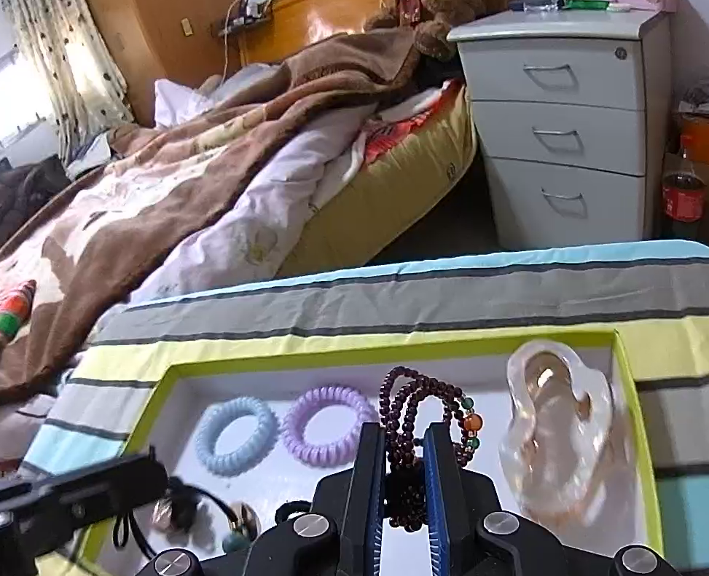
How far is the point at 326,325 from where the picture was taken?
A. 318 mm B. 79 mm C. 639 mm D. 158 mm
A.
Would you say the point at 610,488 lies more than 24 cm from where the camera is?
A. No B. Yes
A.
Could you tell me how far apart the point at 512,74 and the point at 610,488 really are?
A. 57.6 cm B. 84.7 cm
B.
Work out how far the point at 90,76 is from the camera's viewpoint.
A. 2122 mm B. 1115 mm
A.
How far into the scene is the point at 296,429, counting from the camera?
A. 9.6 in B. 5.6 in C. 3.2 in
A.
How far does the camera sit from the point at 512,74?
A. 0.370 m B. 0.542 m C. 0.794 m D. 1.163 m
C.
